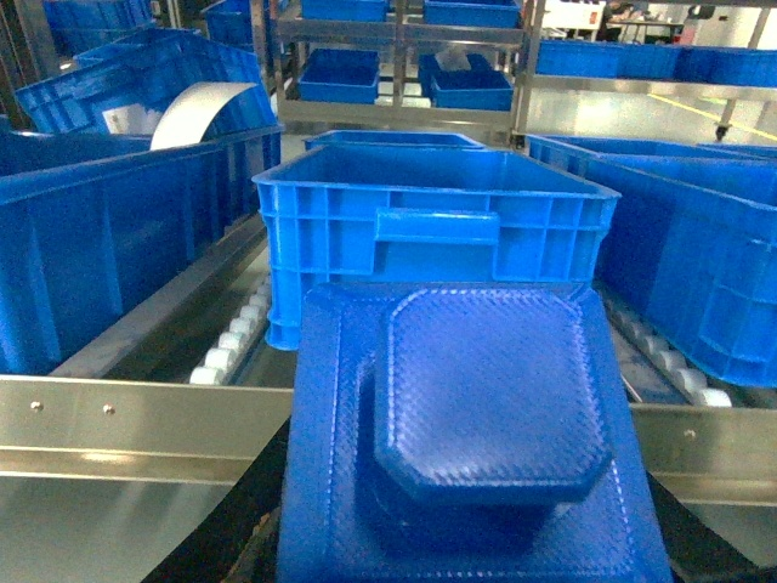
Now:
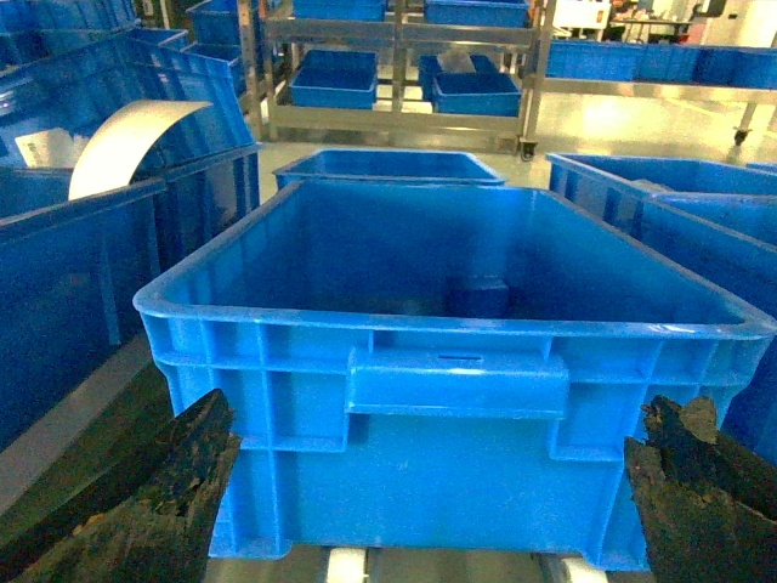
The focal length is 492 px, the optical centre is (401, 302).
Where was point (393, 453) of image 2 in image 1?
[400, 277]
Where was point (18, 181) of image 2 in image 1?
[109, 144]
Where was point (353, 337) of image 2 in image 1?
[378, 200]
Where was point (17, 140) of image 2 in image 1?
[104, 113]
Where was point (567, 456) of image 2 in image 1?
[503, 278]
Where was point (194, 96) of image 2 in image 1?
[235, 82]
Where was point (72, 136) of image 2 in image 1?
[147, 111]
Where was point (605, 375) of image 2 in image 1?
[522, 223]
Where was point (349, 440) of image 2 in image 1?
[374, 266]
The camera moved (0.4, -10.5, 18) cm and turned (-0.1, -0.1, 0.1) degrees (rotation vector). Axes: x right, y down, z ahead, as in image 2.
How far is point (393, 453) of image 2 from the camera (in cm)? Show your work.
Same point in image 1: (400, 277)
Lens distortion: small
Corrected for the turn = (400, 277) rotated by (0.1, 0.1, -0.1) degrees = (401, 276)
Disparity in y = 276 - 453 = -177 px
Pixels from centre = 276 - 302 = -26 px
Depth = (focal length * move down - pixels from centre * move ahead) / disparity = (492 * (-10.5) - (-26) * 18) / (-177) = (-5166 - (-468)) / (-177) = -4698 / (-177) = 26.5 cm
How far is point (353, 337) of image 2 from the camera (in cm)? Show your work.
Same point in image 1: (378, 200)
Lens distortion: small
Corrected for the turn = (378, 200) rotated by (0.1, 0.1, -0.1) degrees = (379, 199)
Disparity in y = 199 - 337 = -138 px
Pixels from centre = 199 - 302 = -103 px
Depth = (focal length * move down - pixels from centre * move ahead) / disparity = (492 * (-10.5) - (-103) * 18) / (-138) = (-5166 - (-1854)) / (-138) = -3312 / (-138) = 24.0 cm
